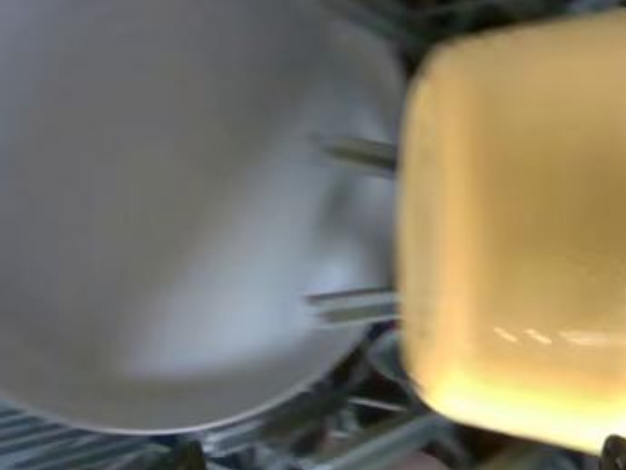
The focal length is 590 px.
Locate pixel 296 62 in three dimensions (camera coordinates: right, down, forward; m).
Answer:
(-0.006, -0.070, 0.246)

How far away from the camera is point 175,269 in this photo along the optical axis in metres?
0.220

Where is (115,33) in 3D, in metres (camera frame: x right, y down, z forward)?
(-0.064, -0.066, 0.210)

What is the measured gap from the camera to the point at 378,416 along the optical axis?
0.273m

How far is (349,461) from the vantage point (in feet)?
0.667

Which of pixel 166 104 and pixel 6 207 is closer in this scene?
pixel 6 207

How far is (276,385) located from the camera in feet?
0.727

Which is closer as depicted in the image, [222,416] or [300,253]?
[222,416]

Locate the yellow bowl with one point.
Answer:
(552, 227)

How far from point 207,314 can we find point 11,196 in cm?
7.2

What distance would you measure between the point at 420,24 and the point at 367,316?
0.128 meters

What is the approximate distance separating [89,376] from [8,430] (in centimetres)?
31.6

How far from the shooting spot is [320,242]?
0.248 meters

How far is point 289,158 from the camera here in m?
0.246

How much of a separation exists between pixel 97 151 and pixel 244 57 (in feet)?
0.215

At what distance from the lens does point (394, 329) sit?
26.9 cm

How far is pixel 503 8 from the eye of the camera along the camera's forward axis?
0.749 ft
